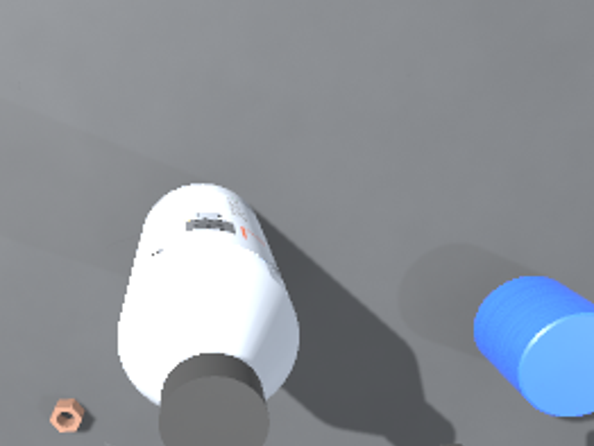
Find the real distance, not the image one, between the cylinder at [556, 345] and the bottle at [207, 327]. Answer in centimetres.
around 19.4 centimetres
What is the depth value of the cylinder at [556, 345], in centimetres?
around 30.2 centimetres
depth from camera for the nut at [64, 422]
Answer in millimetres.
around 318 millimetres
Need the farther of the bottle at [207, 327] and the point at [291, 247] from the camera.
the point at [291, 247]
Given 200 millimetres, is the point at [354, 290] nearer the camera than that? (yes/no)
no
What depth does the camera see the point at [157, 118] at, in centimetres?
around 28.6 centimetres
